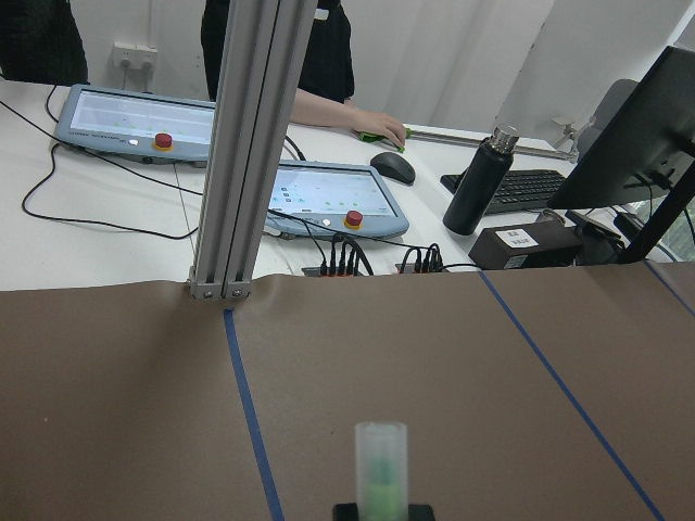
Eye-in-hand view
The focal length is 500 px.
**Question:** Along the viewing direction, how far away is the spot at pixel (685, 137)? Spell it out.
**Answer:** Nine hundred sixty-five millimetres

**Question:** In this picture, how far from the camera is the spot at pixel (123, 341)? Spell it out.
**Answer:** Five hundred millimetres

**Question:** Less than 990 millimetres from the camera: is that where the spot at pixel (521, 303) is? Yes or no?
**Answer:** Yes

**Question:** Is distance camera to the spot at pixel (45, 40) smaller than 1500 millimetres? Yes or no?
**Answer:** Yes

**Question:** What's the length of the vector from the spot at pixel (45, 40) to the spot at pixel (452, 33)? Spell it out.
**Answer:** One thousand eight hundred fifty millimetres

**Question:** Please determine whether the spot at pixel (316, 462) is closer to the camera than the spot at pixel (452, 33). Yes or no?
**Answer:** Yes

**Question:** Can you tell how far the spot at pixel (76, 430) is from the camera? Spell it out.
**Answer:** Four hundred twenty-four millimetres

